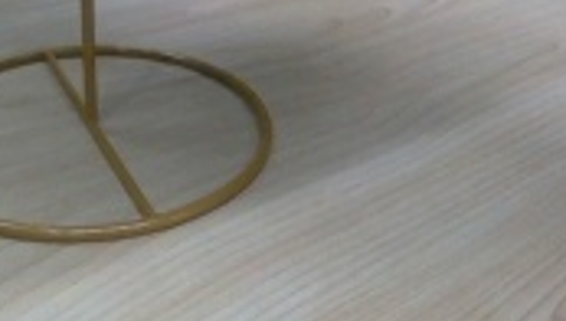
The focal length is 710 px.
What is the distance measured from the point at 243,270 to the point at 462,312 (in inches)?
2.89

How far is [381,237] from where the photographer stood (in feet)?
0.888

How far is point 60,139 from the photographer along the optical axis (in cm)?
30.6

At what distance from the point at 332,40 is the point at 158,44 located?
0.335 ft

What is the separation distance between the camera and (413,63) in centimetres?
40.2

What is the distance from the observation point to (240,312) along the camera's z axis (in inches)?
9.10

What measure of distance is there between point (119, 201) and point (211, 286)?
0.057 meters

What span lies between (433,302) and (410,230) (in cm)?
3.7

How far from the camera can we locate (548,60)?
0.422 meters

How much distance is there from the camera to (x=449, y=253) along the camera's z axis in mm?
266

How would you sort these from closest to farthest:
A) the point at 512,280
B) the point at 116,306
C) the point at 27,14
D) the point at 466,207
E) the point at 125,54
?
the point at 116,306, the point at 512,280, the point at 466,207, the point at 125,54, the point at 27,14

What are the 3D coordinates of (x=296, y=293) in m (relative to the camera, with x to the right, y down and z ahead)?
(0.004, 0.044, 0.241)

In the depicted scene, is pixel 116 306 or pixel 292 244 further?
pixel 292 244

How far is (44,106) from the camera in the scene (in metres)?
0.327

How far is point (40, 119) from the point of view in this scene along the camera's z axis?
1.043 ft

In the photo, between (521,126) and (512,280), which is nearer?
(512,280)

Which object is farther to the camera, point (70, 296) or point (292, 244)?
point (292, 244)

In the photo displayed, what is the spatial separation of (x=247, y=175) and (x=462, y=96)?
0.141 metres

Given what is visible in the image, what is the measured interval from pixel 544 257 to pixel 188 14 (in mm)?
261

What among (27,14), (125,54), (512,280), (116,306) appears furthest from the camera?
(27,14)

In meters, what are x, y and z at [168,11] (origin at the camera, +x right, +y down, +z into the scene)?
(-0.073, -0.094, 0.439)

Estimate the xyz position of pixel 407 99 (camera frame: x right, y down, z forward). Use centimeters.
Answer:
(6.2, -3.1, 36.6)

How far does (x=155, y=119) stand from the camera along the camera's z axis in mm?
327
